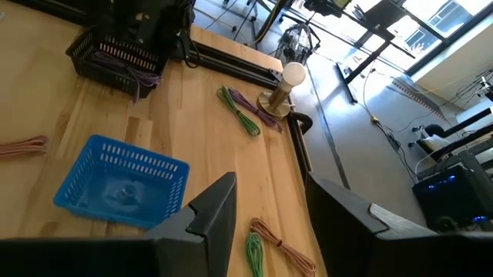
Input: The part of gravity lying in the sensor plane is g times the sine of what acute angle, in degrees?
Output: Roughly 46°.
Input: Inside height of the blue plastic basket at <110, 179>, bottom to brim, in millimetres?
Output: Roughly 53 millimetres.
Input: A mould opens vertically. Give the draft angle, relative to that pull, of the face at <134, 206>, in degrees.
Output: Roughly 88°.
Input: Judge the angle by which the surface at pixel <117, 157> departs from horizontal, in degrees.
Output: Roughly 75°.
